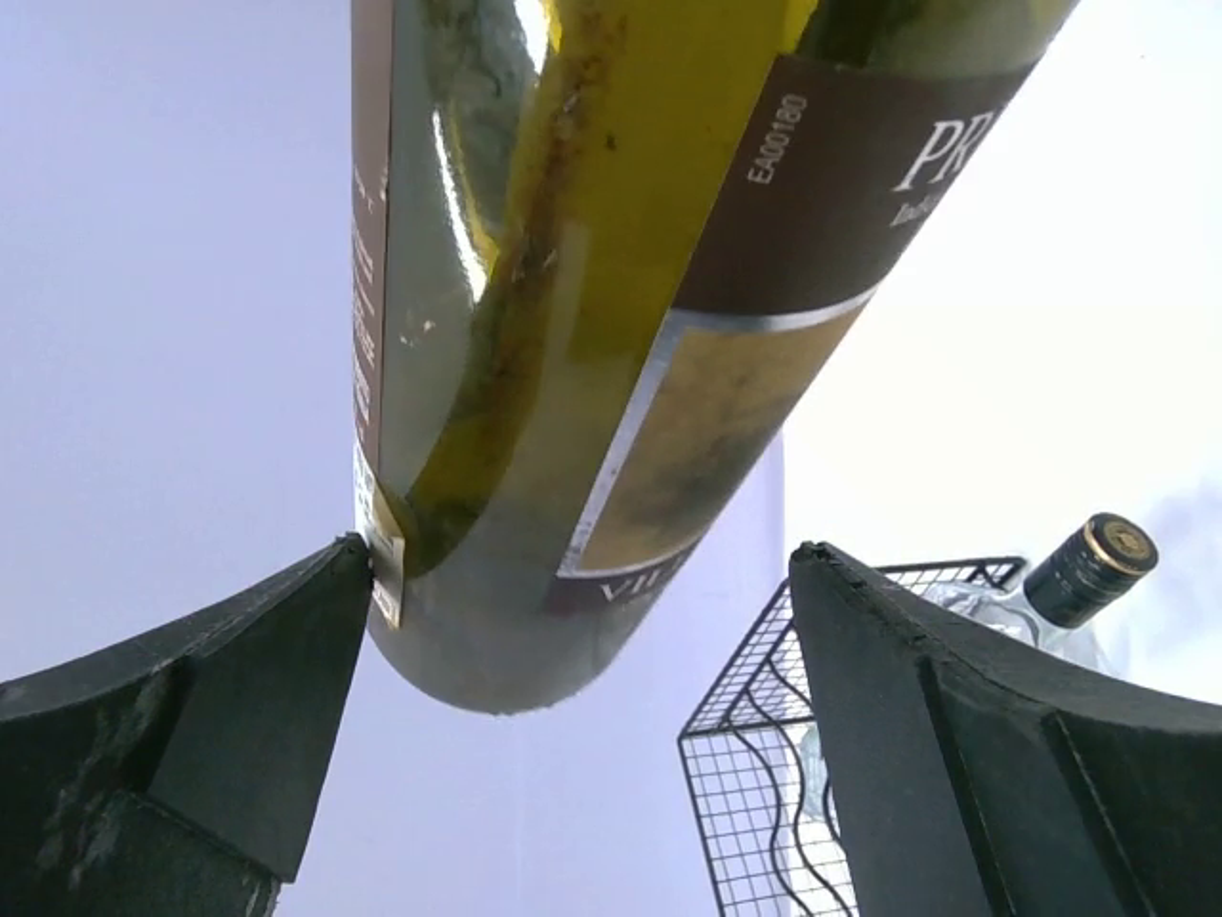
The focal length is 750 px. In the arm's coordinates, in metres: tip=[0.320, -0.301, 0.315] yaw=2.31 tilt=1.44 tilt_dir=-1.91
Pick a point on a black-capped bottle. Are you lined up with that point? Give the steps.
Black-capped bottle: at (1089, 568)
Going straight down, the gripper lands at: (583, 561)
Gap right in the image ≈ -0.093 m (measured in the arm's xy plane; from this camera angle, the point appears right of the landing spot)
Gap up in the image ≈ 0.006 m
Image right, in the arm's axes = (cos(yaw), sin(yaw)) = (cos(2.31), sin(2.31)) = (-0.674, 0.739)
Image up, in the arm's axes = (-sin(yaw), cos(yaw)) = (-0.739, -0.674)
Move = gap right × image right + gap up × image up = -0.093 × (-0.674, 0.739) + 0.006 × (-0.739, -0.674) = (0.058, -0.073) m
Target = tip + move = (0.320, -0.301) + (0.058, -0.073) = (0.378, -0.374) m
Distance to move = √(0.058² + (-0.073)²) = 0.093 m
Lined up (within 0.02 m)? 0.093 ≥ 0.02, so no
